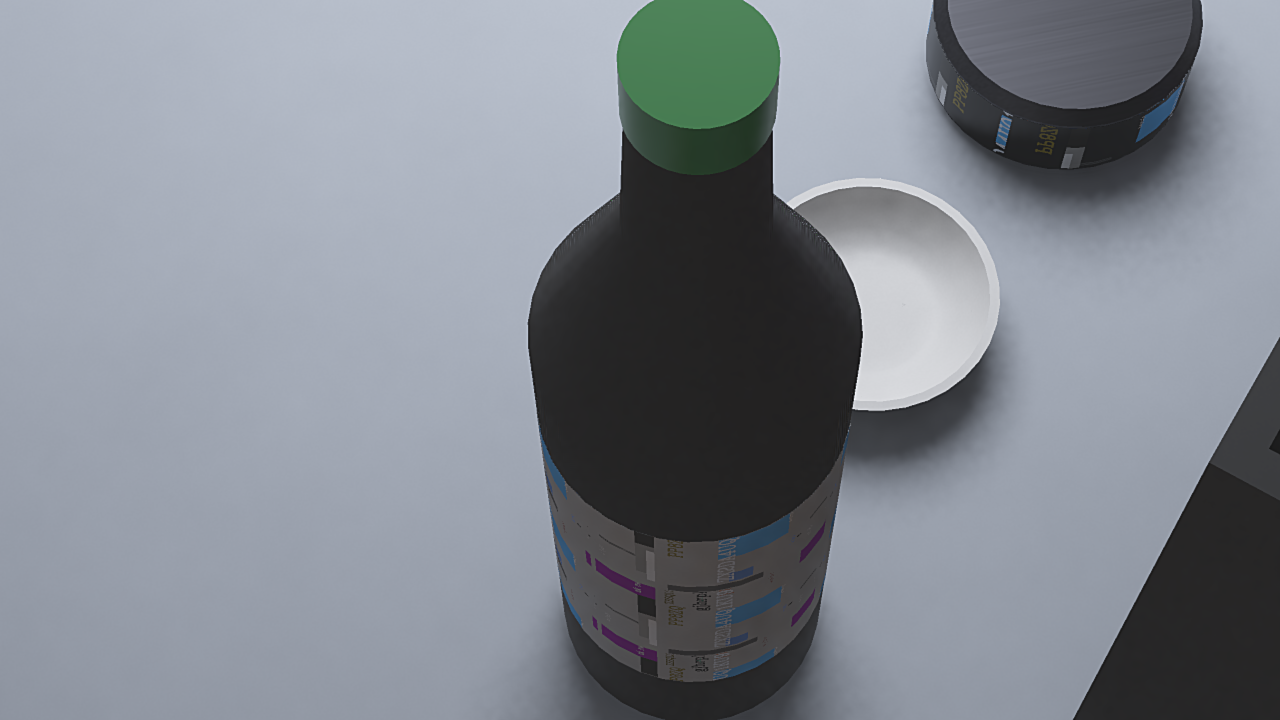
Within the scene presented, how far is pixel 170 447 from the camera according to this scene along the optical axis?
2.406 ft

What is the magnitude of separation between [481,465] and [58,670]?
0.139m

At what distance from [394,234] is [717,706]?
19.0 centimetres

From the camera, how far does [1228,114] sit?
0.777m

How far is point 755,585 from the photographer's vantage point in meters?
0.595

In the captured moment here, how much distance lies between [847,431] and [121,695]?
10.02 inches

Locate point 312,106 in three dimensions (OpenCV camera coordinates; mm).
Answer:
(-107, -83, 783)

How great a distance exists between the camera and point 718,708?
26.94 inches

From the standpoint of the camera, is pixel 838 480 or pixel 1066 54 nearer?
pixel 838 480

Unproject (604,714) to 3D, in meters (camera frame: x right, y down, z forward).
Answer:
(-0.010, 0.103, 0.696)

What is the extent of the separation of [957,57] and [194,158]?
0.811 feet

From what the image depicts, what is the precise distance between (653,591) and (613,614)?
0.034 meters

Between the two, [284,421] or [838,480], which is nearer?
[838,480]

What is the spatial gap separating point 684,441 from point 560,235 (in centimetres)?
25.4

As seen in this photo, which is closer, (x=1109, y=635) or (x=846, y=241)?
(x=1109, y=635)

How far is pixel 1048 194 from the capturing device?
76.5 cm

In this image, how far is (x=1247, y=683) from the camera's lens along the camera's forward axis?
1.873 feet

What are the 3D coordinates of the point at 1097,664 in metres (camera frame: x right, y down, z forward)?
(0.134, 0.089, 0.700)

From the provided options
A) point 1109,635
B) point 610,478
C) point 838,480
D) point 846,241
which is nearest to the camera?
point 610,478

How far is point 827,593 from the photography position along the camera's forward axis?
710 mm

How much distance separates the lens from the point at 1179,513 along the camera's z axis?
71.9 centimetres

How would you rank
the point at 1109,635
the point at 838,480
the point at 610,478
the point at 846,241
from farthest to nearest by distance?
the point at 846,241, the point at 1109,635, the point at 838,480, the point at 610,478

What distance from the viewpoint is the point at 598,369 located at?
20.25 inches
